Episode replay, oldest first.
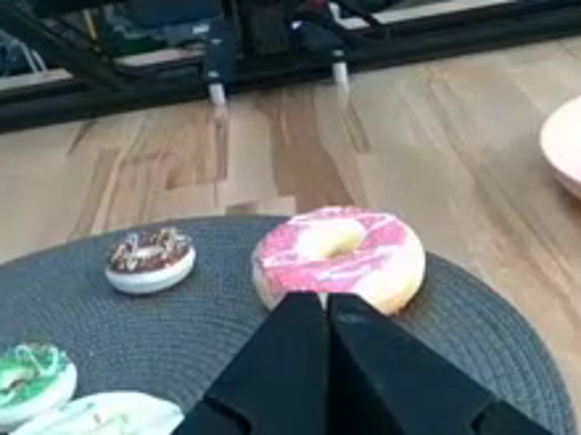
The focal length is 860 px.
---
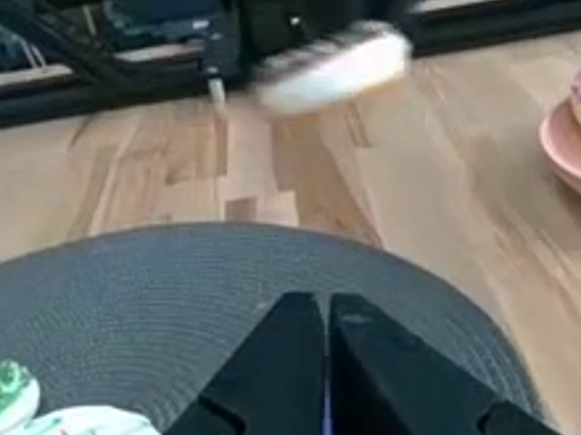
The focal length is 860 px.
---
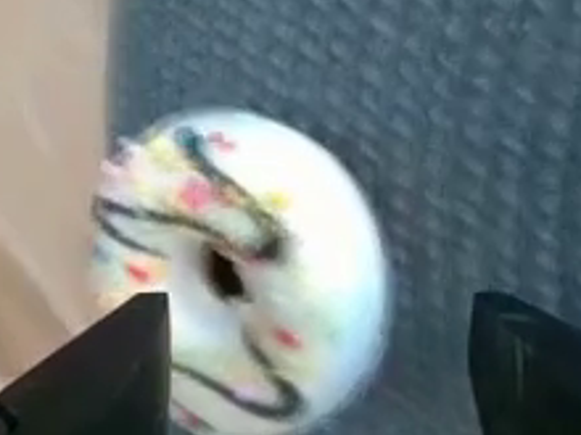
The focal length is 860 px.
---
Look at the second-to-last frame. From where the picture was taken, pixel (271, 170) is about 23.3 in away.
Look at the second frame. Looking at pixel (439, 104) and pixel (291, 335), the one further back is pixel (439, 104).
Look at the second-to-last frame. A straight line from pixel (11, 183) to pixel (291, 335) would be 23.4 in long.
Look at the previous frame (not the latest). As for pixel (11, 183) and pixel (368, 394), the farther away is pixel (11, 183).
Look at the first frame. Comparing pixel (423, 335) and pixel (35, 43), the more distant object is pixel (35, 43).
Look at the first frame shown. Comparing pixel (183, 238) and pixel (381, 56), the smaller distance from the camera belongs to pixel (183, 238).
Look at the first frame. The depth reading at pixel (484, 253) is 17.9 in.
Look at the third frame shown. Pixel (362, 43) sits 4.6 in from the camera.
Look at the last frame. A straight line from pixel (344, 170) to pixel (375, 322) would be 0.9 in long.
